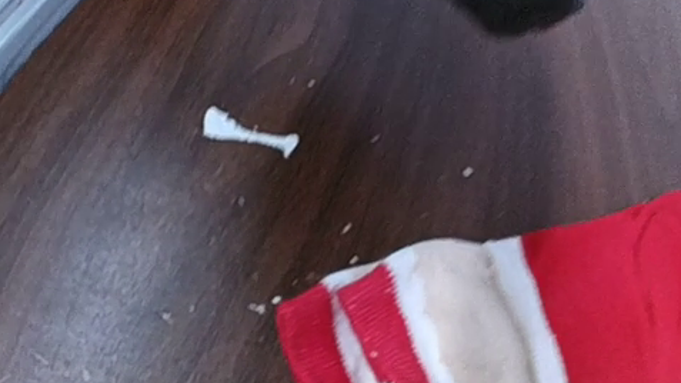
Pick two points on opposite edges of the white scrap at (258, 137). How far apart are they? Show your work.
Physical size ≈ 3.1 cm
Endpoints: (203, 119), (293, 150)
Size in the image = √((293 − 203)² + (150 − 119)²) = 95 px
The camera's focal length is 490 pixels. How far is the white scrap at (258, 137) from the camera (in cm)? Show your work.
Depth = focal length × physical size / size in the image = 490 × 3.1 / 95 = 16.0 cm
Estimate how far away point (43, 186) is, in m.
0.139
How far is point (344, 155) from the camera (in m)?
0.154
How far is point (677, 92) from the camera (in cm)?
19.5
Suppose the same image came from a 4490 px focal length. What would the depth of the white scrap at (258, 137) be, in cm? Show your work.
Depth = focal length × physical size / size in the image = 4490 × 3.1 / 95 = 146.5 cm
